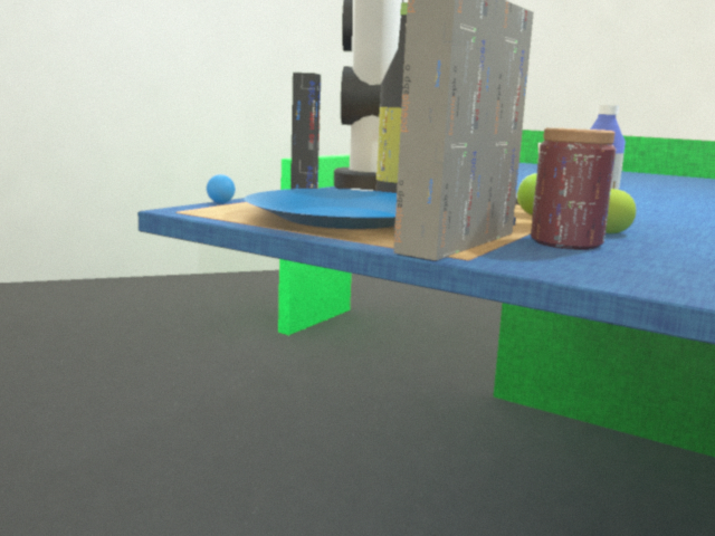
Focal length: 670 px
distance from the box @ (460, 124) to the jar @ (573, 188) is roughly 0.169 metres
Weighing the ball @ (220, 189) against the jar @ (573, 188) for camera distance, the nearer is the jar.
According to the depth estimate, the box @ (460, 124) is 0.679 metres from the camera.
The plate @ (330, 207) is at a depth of 0.988 metres.
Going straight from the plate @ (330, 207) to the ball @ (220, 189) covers 0.162 metres.
